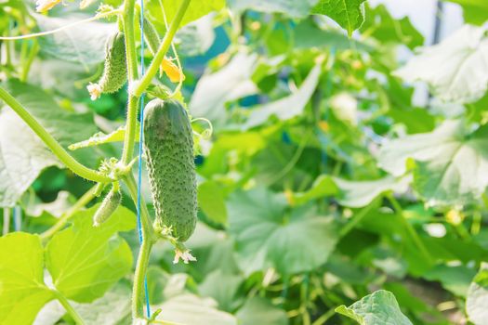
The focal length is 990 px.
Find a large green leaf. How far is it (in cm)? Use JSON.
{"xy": [351, 189], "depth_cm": 122.9}
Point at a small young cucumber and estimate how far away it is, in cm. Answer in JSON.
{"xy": [170, 166], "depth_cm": 69.7}
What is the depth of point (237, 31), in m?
1.616
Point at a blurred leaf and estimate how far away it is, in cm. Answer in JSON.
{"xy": [278, 233], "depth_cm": 124.7}
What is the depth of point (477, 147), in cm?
107.5
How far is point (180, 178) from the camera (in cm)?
69.5
